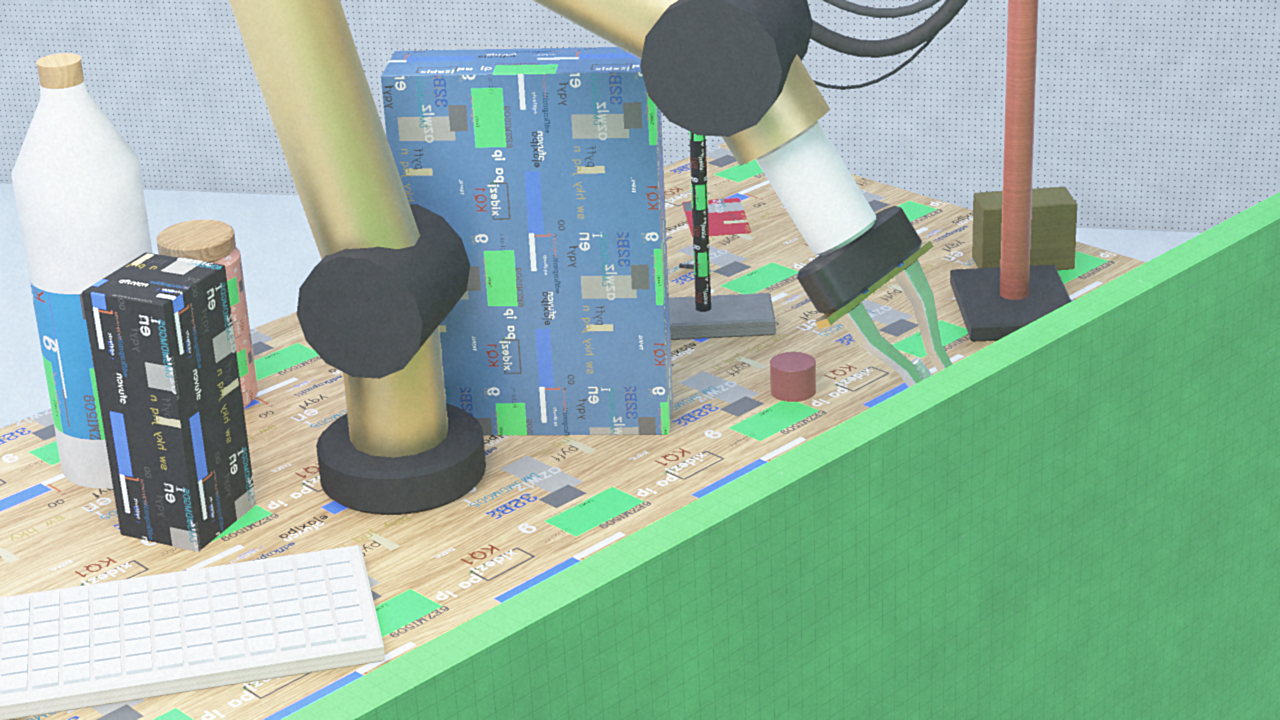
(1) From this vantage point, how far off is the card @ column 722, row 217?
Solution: Around 2.09 m.
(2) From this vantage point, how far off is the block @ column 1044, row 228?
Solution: Around 1.94 m.
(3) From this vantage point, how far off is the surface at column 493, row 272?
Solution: Around 1.66 m.
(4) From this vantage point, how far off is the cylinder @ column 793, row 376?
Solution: Around 1.74 m.
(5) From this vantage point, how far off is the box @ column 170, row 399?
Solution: Around 1.54 m.
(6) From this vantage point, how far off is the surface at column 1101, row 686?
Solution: Around 1.23 m.
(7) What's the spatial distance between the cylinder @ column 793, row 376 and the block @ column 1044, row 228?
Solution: Best guess: 0.32 m.
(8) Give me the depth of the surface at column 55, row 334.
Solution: 1.63 m from the camera.
